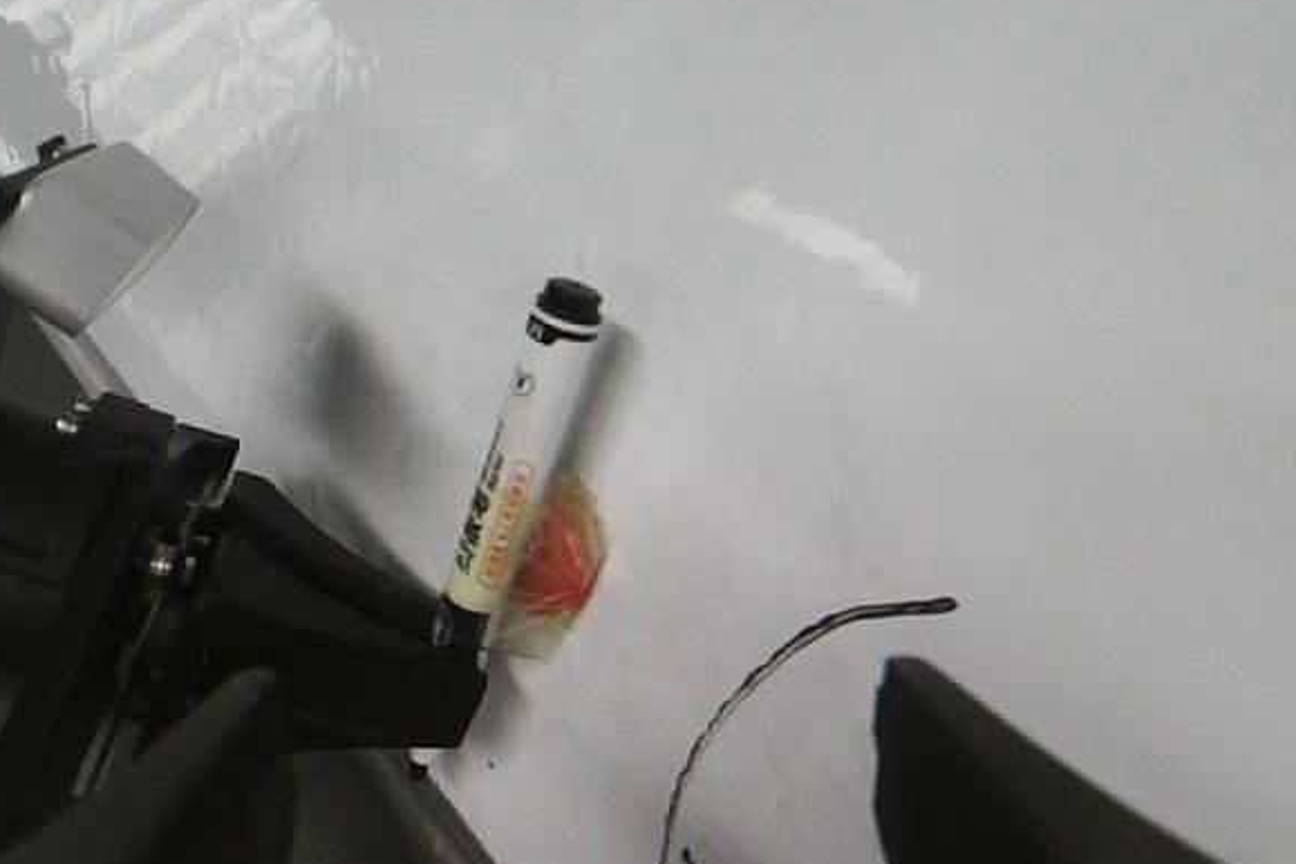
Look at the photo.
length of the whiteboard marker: 90 mm
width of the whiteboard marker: 15 mm
